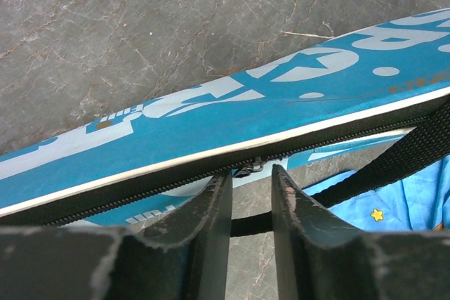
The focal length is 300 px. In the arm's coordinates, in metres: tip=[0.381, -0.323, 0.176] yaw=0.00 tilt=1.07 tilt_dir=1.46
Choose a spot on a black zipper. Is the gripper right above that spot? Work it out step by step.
Black zipper: at (90, 203)
Going straight down, the gripper lands at: (251, 172)
Offset right in the picture ≈ -0.075 m
Offset up in the picture ≈ -0.015 m
Picture right, in the arm's axes = (cos(yaw), sin(yaw)) = (cos(0.00), sin(0.00)) = (1.000, 0.000)
Picture up, in the arm's axes = (-sin(yaw), cos(yaw)) = (0.000, 1.000)
Move = offset right · picture right + offset up · picture up = -0.075 · (1.000, 0.000) + (-0.015) · (0.000, 1.000) = (-0.075, -0.015) m
New position = tip + move = (0.381, -0.323) + (-0.075, -0.015) = (0.306, -0.338) m
Length of the move = √((-0.075)² + (-0.015)²) = 0.076 m
Lined up (within 0.02 m)? 0.076 ≥ 0.02, so no
